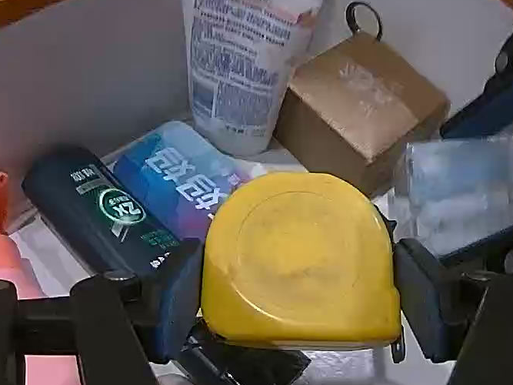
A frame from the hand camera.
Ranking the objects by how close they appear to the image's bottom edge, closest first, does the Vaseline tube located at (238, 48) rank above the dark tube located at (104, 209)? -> no
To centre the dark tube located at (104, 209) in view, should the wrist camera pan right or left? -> left
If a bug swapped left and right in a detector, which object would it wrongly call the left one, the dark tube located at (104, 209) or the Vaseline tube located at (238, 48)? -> the Vaseline tube
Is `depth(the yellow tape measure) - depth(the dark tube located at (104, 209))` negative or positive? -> negative
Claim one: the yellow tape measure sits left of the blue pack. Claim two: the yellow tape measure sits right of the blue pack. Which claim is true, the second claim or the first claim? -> the second claim
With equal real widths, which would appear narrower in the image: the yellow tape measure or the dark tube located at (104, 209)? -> the dark tube
